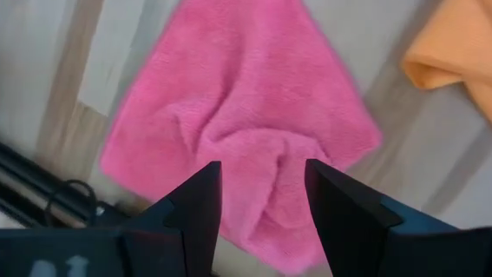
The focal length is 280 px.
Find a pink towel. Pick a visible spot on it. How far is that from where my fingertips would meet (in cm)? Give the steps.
Where the fingertips would meet: at (262, 172), depth ≈ 11.0 cm
Pink towel: at (242, 99), depth ≈ 25.2 cm
Forward = object depth - fingertip depth = 25.2 - 11.0 = 14.2 cm
Right of the fingertips ≈ -0.4 cm
Down from the fingertips ≈ -4.1 cm
Straight-line distance = √(forward² + right² + down²) = √(14.2² + (-0.4)² + (-4.1)²) = 14.8 cm
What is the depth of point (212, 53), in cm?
25.8
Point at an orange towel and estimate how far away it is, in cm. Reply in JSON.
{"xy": [460, 50], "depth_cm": 19.4}
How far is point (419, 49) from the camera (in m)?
0.20
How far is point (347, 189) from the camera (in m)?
0.08
